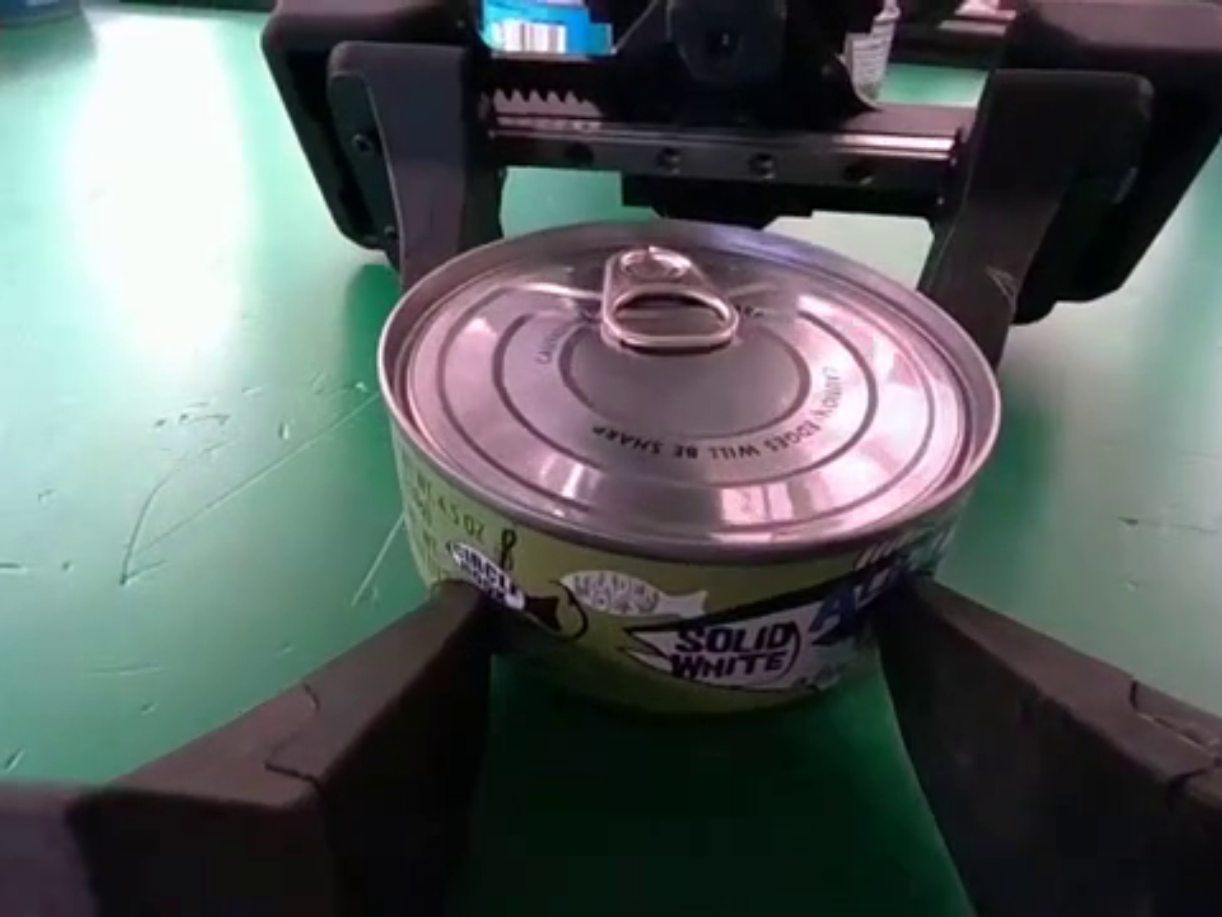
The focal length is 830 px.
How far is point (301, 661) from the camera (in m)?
0.112
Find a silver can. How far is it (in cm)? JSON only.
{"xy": [696, 406], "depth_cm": 10.2}
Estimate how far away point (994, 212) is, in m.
0.144
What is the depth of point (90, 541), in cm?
12.8
